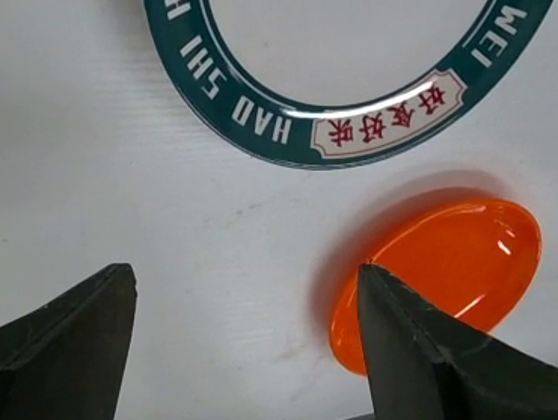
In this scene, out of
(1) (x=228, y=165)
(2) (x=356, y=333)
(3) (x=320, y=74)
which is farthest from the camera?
(2) (x=356, y=333)

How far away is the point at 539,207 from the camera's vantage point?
1.263 ft

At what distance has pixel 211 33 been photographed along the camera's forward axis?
22.2 cm

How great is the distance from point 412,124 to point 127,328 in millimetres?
181

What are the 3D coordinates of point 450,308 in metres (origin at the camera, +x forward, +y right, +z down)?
(0.406, 0.117, 0.068)

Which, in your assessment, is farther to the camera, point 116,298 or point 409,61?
point 409,61

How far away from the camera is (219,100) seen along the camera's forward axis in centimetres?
23.2

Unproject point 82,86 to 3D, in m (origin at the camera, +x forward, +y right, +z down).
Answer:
(0.230, -0.077, -0.048)

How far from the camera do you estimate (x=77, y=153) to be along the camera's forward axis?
246mm

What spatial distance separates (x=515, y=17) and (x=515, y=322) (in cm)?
27.7

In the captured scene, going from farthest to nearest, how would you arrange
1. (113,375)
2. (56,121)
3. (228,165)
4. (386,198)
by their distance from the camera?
(386,198)
(228,165)
(56,121)
(113,375)

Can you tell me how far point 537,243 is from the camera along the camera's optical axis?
37.6cm

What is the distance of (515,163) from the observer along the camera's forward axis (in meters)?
0.351

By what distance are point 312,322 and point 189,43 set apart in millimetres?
212

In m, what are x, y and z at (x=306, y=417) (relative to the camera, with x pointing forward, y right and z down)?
(0.438, 0.021, 0.154)

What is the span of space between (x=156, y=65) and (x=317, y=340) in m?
0.219

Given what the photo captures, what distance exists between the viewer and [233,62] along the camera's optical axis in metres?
0.232

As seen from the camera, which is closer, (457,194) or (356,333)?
(457,194)

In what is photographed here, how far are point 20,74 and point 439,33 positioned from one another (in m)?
0.177

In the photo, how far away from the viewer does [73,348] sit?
3.99 inches

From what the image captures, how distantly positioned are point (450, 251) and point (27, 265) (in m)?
0.243

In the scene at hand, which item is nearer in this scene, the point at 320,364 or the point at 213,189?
the point at 213,189

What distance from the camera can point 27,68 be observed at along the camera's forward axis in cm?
21.8
